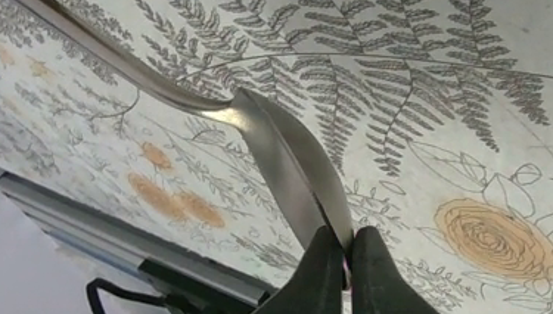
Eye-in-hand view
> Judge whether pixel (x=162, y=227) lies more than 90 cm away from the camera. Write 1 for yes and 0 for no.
0
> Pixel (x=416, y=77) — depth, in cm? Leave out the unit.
15.8
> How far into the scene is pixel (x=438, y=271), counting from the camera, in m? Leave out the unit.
0.231
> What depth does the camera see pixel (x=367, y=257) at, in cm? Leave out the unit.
11.9
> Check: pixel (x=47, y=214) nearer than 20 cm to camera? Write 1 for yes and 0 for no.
0
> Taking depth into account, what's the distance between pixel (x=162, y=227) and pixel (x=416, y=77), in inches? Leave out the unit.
10.7
